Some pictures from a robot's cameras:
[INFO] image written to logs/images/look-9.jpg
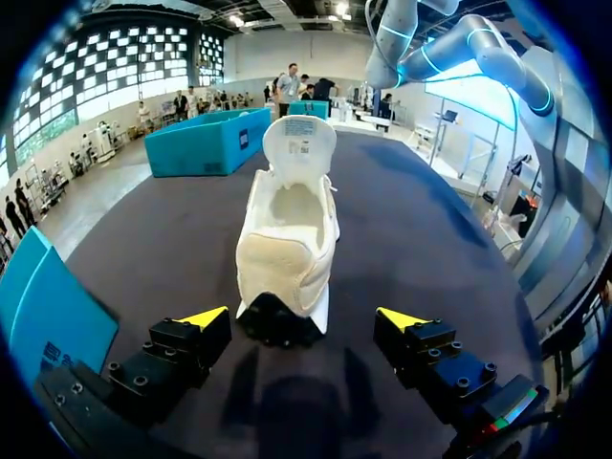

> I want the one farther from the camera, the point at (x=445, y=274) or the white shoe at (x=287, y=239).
the point at (x=445, y=274)
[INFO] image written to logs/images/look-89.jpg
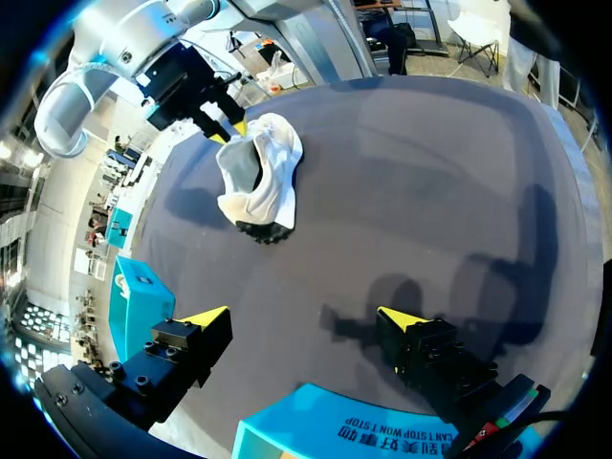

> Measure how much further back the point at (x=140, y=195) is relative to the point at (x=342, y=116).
84.2 cm
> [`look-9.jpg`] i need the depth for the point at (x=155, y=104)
428.8 cm
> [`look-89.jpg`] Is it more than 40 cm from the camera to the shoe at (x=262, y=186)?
no
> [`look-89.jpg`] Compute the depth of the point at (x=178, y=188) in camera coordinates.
63.8 cm
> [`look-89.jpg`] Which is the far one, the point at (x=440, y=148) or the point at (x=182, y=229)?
the point at (x=182, y=229)
